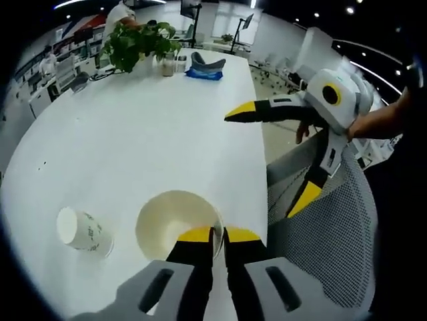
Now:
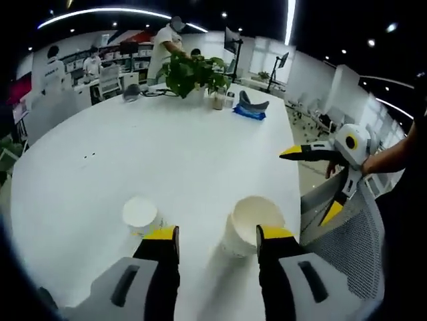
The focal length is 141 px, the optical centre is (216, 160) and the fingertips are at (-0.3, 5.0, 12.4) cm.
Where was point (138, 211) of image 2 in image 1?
[66, 225]
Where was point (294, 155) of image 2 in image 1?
[246, 116]
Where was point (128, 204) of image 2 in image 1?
[59, 217]
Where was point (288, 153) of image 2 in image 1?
[237, 113]
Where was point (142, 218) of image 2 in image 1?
[70, 232]
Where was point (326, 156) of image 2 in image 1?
[294, 114]
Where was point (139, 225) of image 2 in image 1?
[68, 240]
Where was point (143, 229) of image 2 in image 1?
[73, 244]
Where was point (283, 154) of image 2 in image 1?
[230, 116]
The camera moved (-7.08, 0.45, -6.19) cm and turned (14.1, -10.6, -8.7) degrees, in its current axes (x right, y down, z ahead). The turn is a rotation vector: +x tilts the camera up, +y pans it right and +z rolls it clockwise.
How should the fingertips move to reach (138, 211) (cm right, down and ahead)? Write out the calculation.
Same point in image 1: (66, 225)
Lens distortion: too large to triangulate
Depth ≈ 15.8 cm
Right of the camera ≈ -10.5 cm
Down from the camera ≈ 6.8 cm
Offset = (right, down, depth) − fingertips = (-10.5, 6.8, 15.8) − (-0.3, 5.0, 12.4) = (-10.2, 1.8, 3.4) cm
If I closed now, would that point be between the fingertips? no
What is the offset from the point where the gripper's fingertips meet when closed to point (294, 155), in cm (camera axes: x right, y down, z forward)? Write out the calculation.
Same point in image 1: (246, 116)
Lens distortion: too large to triangulate
Depth ≈ 25.3 cm
Right of the camera ≈ 15.6 cm
Down from the camera ≈ -0.9 cm
Offset = (right, down, depth) − fingertips = (15.6, -0.9, 25.3) − (-0.3, 5.0, 12.4) = (15.9, -5.9, 12.9) cm
If I closed now, would that point be between the fingertips? no
